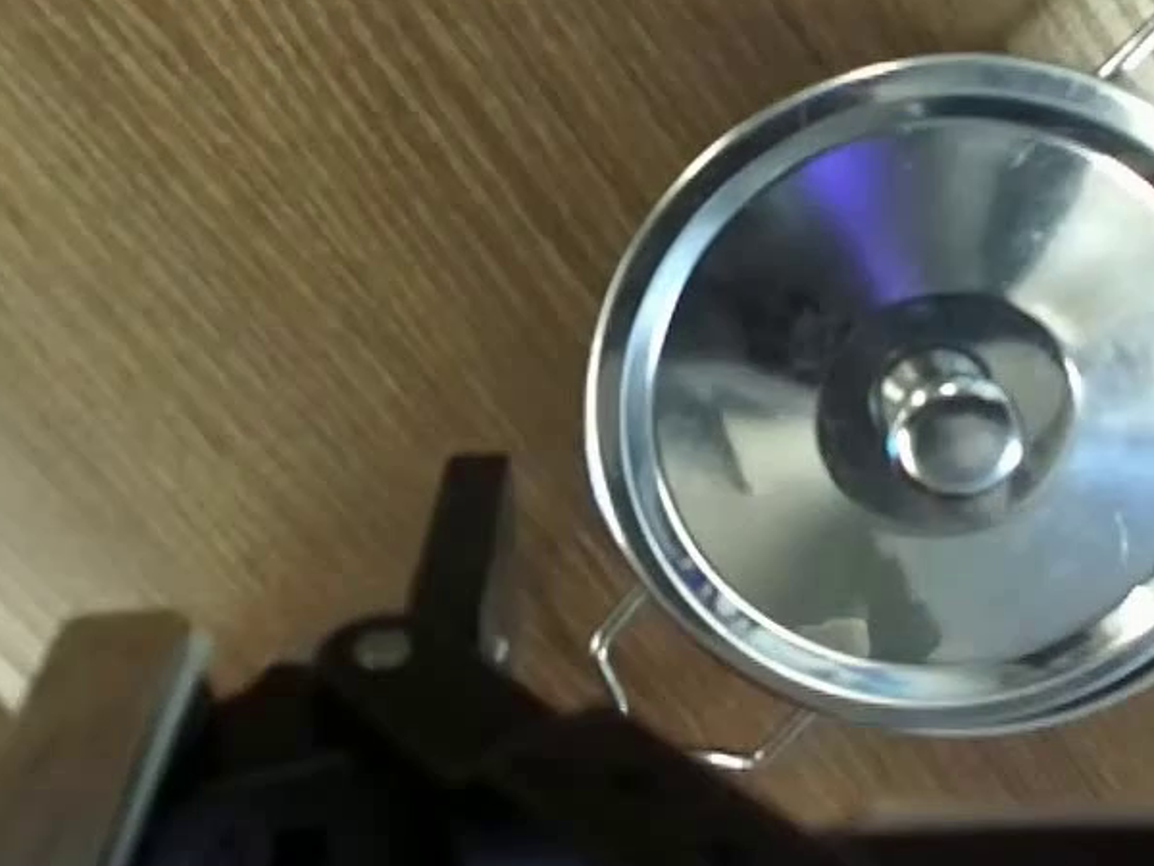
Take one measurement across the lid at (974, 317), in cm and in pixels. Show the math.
Real span ≈ 10.8 cm
Opposite edges: (826, 709), (1068, 72)
Apparent span = √((1068 - 826)² + (709 - 72)²) = 681 px
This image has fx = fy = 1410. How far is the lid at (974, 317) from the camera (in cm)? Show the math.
Depth = focal length × real span / apparent span = 1410 × 10.8 / 681 = 22.4 cm
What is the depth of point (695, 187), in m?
0.215
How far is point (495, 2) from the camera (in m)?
0.215
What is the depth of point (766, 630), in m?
0.231
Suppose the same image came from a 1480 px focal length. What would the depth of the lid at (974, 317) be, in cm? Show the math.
Depth = focal length × real span / apparent span = 1480 × 10.8 / 681 = 23.5 cm
